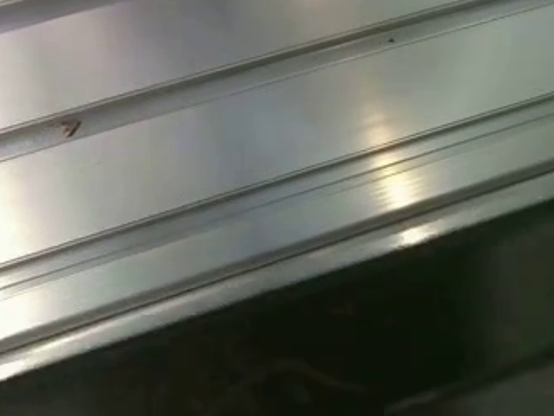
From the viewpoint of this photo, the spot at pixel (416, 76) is 9.3 in away.
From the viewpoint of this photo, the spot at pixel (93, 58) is 8.8 in away.
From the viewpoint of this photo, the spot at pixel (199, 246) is 8.5 in away.
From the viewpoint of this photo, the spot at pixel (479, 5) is 9.6 in away.
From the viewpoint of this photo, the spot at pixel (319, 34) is 9.2 in away.
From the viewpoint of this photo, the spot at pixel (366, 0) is 9.4 in away.
